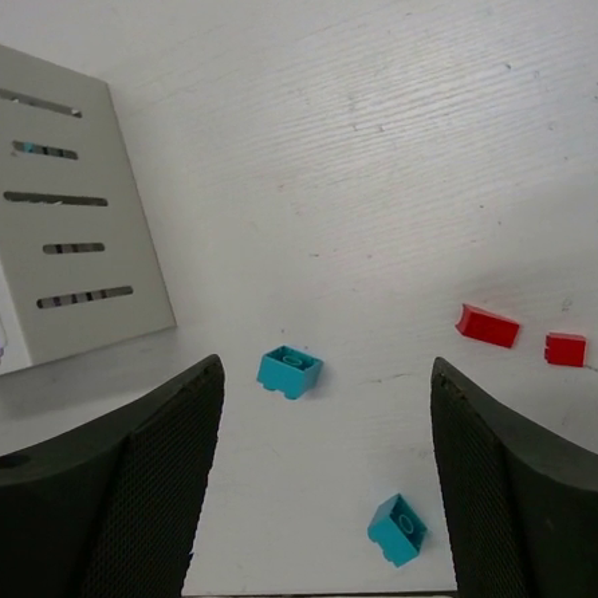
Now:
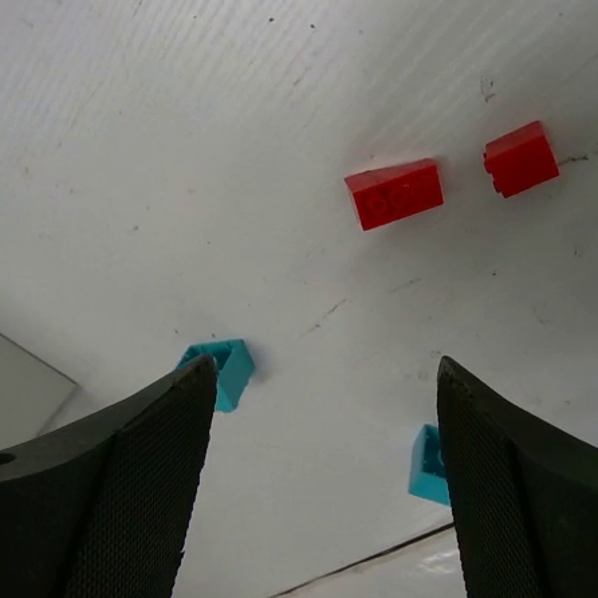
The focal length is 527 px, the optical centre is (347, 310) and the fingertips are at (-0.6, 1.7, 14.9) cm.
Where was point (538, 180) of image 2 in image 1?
[570, 364]
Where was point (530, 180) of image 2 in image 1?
[565, 362]
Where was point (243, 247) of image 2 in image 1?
[373, 306]
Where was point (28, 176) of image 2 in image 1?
[279, 189]
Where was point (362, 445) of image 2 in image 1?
[343, 487]
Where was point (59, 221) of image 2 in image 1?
[272, 223]
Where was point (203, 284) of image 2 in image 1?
[328, 312]
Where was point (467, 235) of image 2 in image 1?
[510, 375]
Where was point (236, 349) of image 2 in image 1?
[315, 366]
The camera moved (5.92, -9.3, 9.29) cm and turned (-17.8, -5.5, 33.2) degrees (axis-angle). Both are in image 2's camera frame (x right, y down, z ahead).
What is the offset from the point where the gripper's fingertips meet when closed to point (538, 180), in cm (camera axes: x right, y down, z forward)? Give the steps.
In image 1: (570, 364)
Lens distortion: small
With the camera's turn undone = (570, 364) rotated by (17.8, 5.5, -33.2) degrees = (588, 44)
Disparity in y = 44 - 180 = -136 px
Pixels from centre = 44 - 310 = -266 px
Depth = (focal length * move down - pixels from centre * move ahead) / disparity = (527 * (-9.3) - (-266) * 9.29) / (-136) = (-4901.1 - (-2471.14)) / (-136) = -2429.96 / (-136) = 17.9 cm
Right of the camera = (x - centre x) * depth / focal length = (538 - 347) * 17.9 / 527 = 6.5 cm
Down from the camera = (y - centre y) * depth / focal length = (180 - 310) * 17.9 / 527 = -4.4 cm
Offset = (right, down, depth) - fingertips = (6.5, -4.4, 17.9) - (-0.6, 1.7, 14.9) = (7.1, -6.1, 3.0) cm
Between the fingers? no
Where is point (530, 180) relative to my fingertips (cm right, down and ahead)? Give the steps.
In image 1: (565, 362)
Lens distortion: small
With the camera's turn undone = (565, 362) rotated by (17.8, 5.5, -33.2) degrees = (582, 45)
Disparity in y = 45 - 180 = -135 px
Pixels from centre = 45 - 310 = -265 px
Depth = (focal length * move down - pixels from centre * move ahead) / disparity = (527 * (-9.3) - (-265) * 9.29) / (-135) = (-4901.1 - (-2461.85)) / (-135) = -2439.25 / (-135) = 18.1 cm
Right of the camera = (x - centre x) * depth / focal length = (530 - 347) * 18.1 / 527 = 6.3 cm
Down from the camera = (y - centre y) * depth / focal length = (180 - 310) * 18.1 / 527 = -4.5 cm
Offset = (right, down, depth) - fingertips = (6.3, -4.5, 18.1) - (-0.6, 1.7, 14.9) = (6.9, -6.2, 3.2) cm
Between the fingers? no
